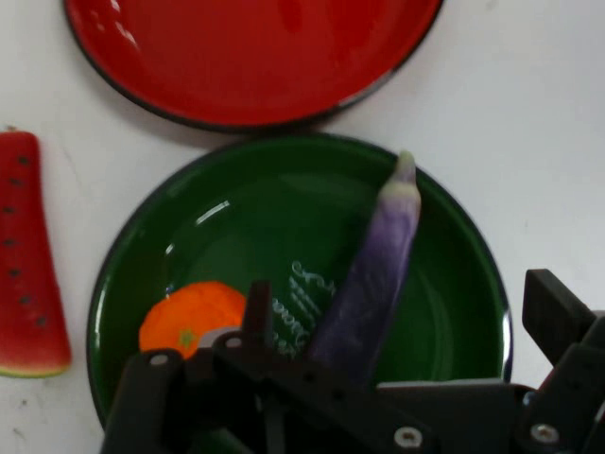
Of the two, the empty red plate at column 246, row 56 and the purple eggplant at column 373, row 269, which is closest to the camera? the purple eggplant
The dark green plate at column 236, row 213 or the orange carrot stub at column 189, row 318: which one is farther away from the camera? the dark green plate
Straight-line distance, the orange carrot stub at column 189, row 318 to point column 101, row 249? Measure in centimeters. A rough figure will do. 9 cm
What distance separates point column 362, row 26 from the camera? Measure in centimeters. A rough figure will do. 36 cm
